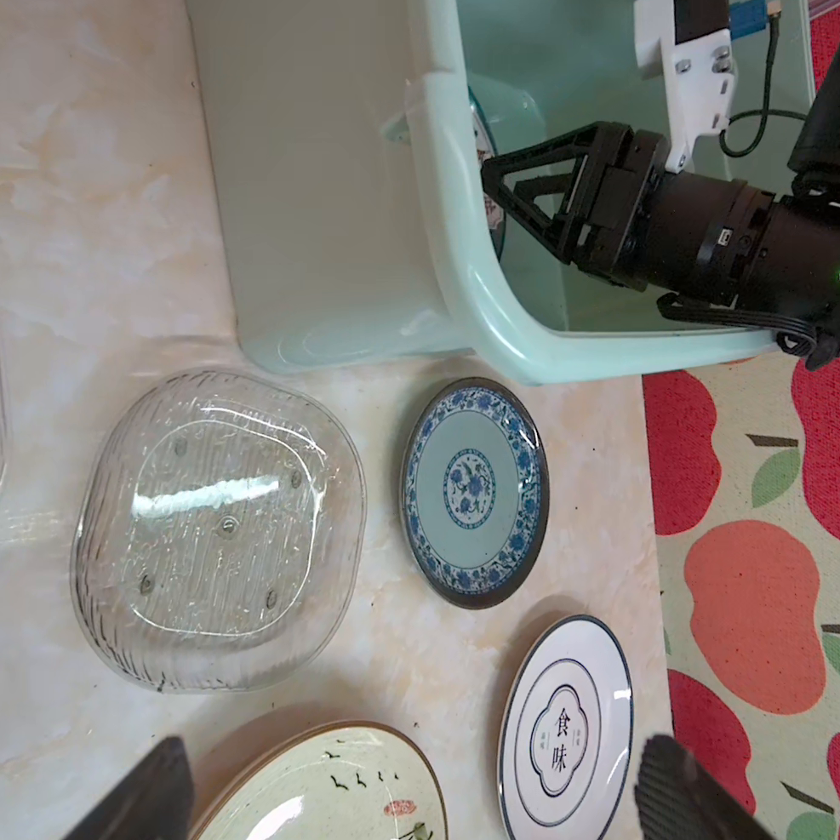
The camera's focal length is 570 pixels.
[request] is the robot hand on the right or left of the small teal plate at <475, 489> in this shot?
[reply] Left
[request] Tell me if the small teal plate at <475, 489> is up or down from the navy-ringed plate at <565, 745> in this photo.
[reply] Up
[request] Would moving right or moving left take the gripper away from the navy-ringed plate at <565, 745>?
[reply] Left
